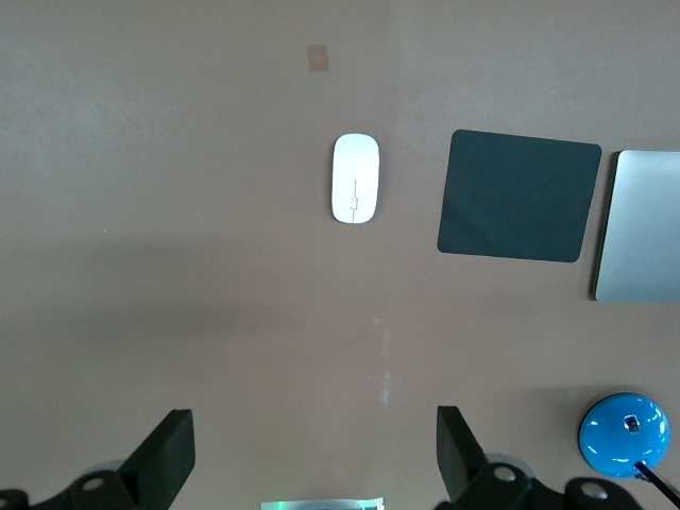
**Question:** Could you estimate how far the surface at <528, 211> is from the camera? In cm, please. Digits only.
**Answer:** 56.0

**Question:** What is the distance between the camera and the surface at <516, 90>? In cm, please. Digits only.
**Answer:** 52.4

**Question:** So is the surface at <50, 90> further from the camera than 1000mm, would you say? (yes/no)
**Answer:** No.

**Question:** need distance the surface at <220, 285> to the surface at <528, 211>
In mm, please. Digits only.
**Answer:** 430

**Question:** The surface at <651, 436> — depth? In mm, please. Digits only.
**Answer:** 632

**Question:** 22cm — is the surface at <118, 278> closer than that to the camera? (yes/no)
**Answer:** No.

